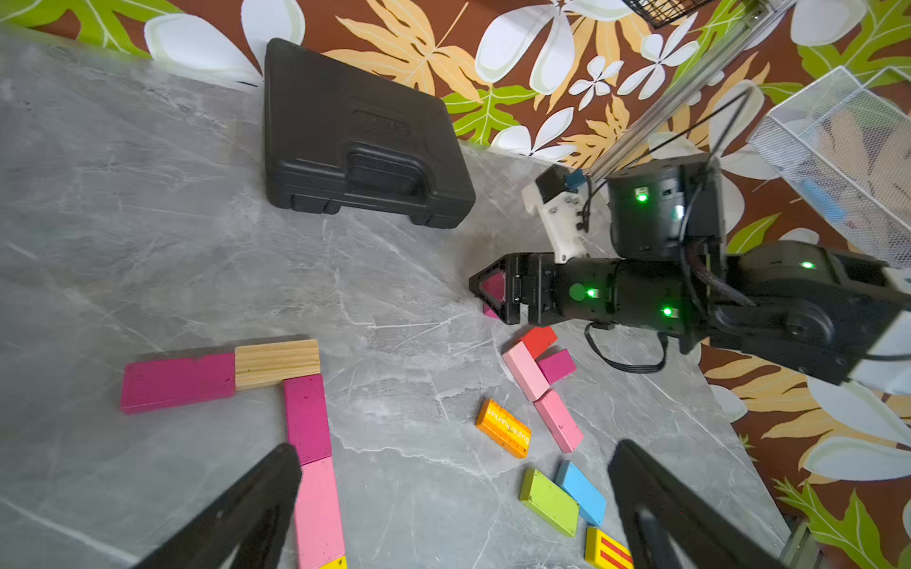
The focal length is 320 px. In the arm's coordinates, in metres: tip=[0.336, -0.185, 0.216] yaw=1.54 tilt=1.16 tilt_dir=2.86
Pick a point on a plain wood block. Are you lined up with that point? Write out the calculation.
Plain wood block: pixel (276, 364)
Where the gripper would land if lowered straight down: (324, 500)
Offset right in the picture ≈ -0.056 m
Offset up in the picture ≈ 0.083 m
Picture right, in the arm's axes = (cos(yaw), sin(yaw)) = (cos(1.54), sin(1.54)) = (0.031, 1.000)
Picture up, in the arm's axes = (-sin(yaw), cos(yaw)) = (-1.000, 0.031)
Move = offset right × picture right + offset up × picture up = -0.056 × (0.031, 1.000) + 0.083 × (-1.000, 0.031) = (-0.085, -0.053) m
Goal = tip + move = (0.336, -0.185) + (-0.085, -0.053) = (0.251, -0.238) m
Distance to move = √((-0.085)² + (-0.053)²) = 0.100 m
Lined up (within 0.02 m)? 0.100 ≥ 0.02, so no
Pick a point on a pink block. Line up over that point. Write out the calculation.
Pink block: pixel (317, 513)
Where the gripper would land if lowered straight down: (324, 500)
Offset right in the picture ≈ -0.003 m
Offset up in the picture ≈ -0.007 m
Picture right, in the arm's axes = (cos(yaw), sin(yaw)) = (cos(1.54), sin(1.54)) = (0.031, 1.000)
Picture up, in the arm's axes = (-sin(yaw), cos(yaw)) = (-1.000, 0.031)
Move = offset right × picture right + offset up × picture up = -0.003 × (0.031, 1.000) + (-0.007) × (-1.000, 0.031) = (0.007, -0.003) m
Goal = tip + move = (0.336, -0.185) + (0.007, -0.003) = (0.343, -0.188) m
Distance to move = √(0.007² + (-0.003)²) = 0.008 m
Already lined up (within 0.02 m)? 0.008 < 0.02, so yes
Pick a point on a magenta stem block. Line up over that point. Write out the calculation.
Magenta stem block: pixel (305, 419)
Where the gripper would land if lowered straight down: (324, 500)
Offset right in the picture ≈ -0.025 m
Offset up in the picture ≈ 0.048 m
Picture right, in the arm's axes = (cos(yaw), sin(yaw)) = (cos(1.54), sin(1.54)) = (0.031, 1.000)
Picture up, in the arm's axes = (-sin(yaw), cos(yaw)) = (-1.000, 0.031)
Move = offset right × picture right + offset up × picture up = -0.025 × (0.031, 1.000) + 0.048 × (-1.000, 0.031) = (-0.049, -0.024) m
Goal = tip + move = (0.336, -0.185) + (-0.049, -0.024) = (0.287, -0.209) m
Distance to move = √((-0.049)² + (-0.024)²) = 0.055 m
Already lined up (within 0.02 m)? 0.055 ≥ 0.02, so no
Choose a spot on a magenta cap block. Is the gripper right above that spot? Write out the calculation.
Magenta cap block: pixel (176, 382)
Where the gripper would land if lowered straight down: (324, 500)
Offset right in the picture ≈ -0.112 m
Offset up in the picture ≈ 0.061 m
Picture right, in the arm's axes = (cos(yaw), sin(yaw)) = (cos(1.54), sin(1.54)) = (0.031, 1.000)
Picture up, in the arm's axes = (-sin(yaw), cos(yaw)) = (-1.000, 0.031)
Move = offset right × picture right + offset up × picture up = -0.112 × (0.031, 1.000) + 0.061 × (-1.000, 0.031) = (-0.064, -0.110) m
Goal = tip + move = (0.336, -0.185) + (-0.064, -0.110) = (0.272, -0.295) m
Distance to move = √((-0.064)² + (-0.110)²) = 0.127 m
Lined up (within 0.02 m)? 0.127 ≥ 0.02, so no
